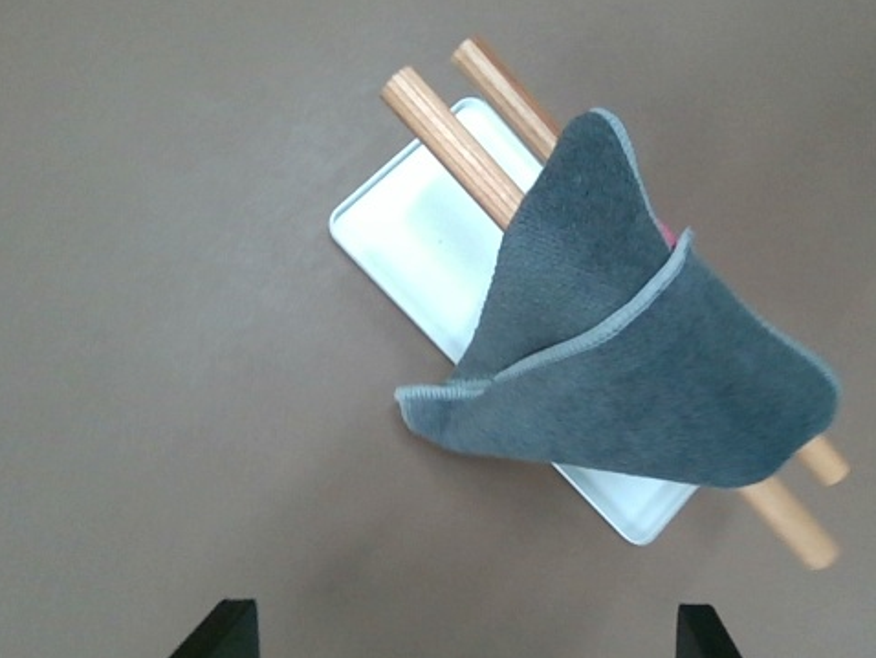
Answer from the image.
**Question:** What's the sideways correction so the jaws line up with the narrow white tray @ x=409, y=226? I need it in inches. Leave out the unit. Count right as positive.
**Answer:** -1.7

**Question:** What's the sideways correction so the jaws line up with the dark grey cloth @ x=613, y=358? I need it in inches. Leave out the unit. Positive means right.
**Answer:** 1.5

**Question:** If the hand keeps moving straight where it points, how far until the fingertips are level with the narrow white tray @ x=409, y=226? I need it in inches. Leave out the unit.
**Answer:** 8.1

**Question:** How far in the gripper's pointing direction does the dark grey cloth @ x=613, y=358 lie beyond the fingertips? I need it in inches. Leave out the unit.
**Answer:** 2.0

**Question:** As viewed from the wrist camera, by how much is the narrow white tray @ x=409, y=226 above or below the gripper's line? I need it in inches. Leave out the unit. Count down as positive.
**Answer:** -4.2

**Question:** For the dark grey cloth @ x=613, y=358, give the up-or-down offset from the gripper's boresight in the wrist image. I need it in inches. Leave out the unit. Count down as positive.
**Answer:** -2.2

